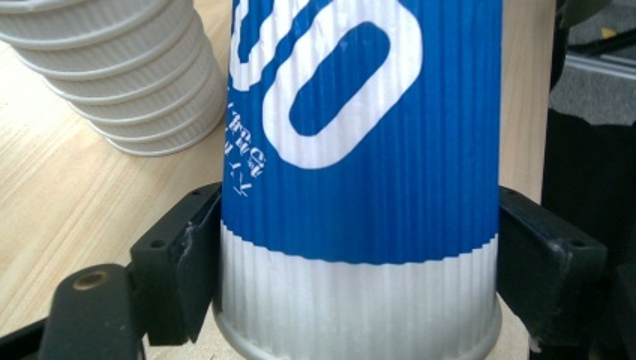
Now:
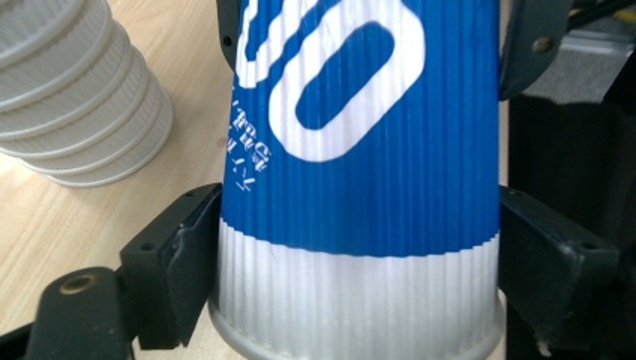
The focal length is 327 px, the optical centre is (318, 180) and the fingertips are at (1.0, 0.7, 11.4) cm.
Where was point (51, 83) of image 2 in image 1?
[133, 60]
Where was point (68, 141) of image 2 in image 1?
[136, 112]
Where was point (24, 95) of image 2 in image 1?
[109, 68]
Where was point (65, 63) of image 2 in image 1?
[147, 45]
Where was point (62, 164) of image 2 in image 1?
[128, 131]
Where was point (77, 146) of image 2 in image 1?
[144, 117]
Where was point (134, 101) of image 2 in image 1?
[201, 80]
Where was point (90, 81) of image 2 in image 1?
[165, 63]
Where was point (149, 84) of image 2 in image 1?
[212, 68]
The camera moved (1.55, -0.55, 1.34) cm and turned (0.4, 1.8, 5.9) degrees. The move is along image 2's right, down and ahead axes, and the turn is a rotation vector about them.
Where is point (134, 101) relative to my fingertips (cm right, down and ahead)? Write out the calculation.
Same point in image 1: (201, 80)
Lens distortion: small
Without the rotation = (201, 80) rotated by (-0.4, -1.8, -5.9) degrees = (180, 94)
Parallax in x = 180 - 134 = 46 px
Pixels from centre = 180 - 318 = -138 px
Depth = (focal length * move right - pixels from centre * move ahead) / parallax = (327 * 1.55 - (-138) * 1.34) / 46 = (506.85 - (-184.92)) / 46 = 691.77 / 46 = 15.0 cm
Right of the camera = (x - centre x) * depth / focal length = (134 - 318) * 15.0 / 327 = -8.4 cm
Down from the camera = (y - centre y) * depth / focal length = (101 - 180) * 15.0 / 327 = -3.6 cm
Offset = (right, down, depth) - fingertips = (-8.4, -3.6, 15.0) - (1.0, 0.7, 11.4) = (-9.4, -4.3, 3.6) cm
If I closed now, would that point be between the fingertips? no
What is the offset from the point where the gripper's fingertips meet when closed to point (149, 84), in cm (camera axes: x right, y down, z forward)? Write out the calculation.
Same point in image 1: (212, 68)
Lens distortion: small
Without the rotation = (212, 68) rotated by (-0.4, -1.8, -5.9) degrees = (190, 81)
Parallax in x = 190 - 149 = 41 px
Pixels from centre = 190 - 318 = -128 px
Depth = (focal length * move right - pixels from centre * move ahead) / parallax = (327 * 1.55 - (-128) * 1.34) / 41 = (506.85 - (-171.52)) / 41 = 678.37 / 41 = 16.5 cm
Right of the camera = (x - centre x) * depth / focal length = (149 - 318) * 16.5 / 327 = -8.5 cm
Down from the camera = (y - centre y) * depth / focal length = (84 - 180) * 16.5 / 327 = -4.8 cm
Offset = (right, down, depth) - fingertips = (-8.5, -4.8, 16.5) - (1.0, 0.7, 11.4) = (-9.5, -5.5, 5.1) cm
If I closed now, would that point be between the fingertips? no
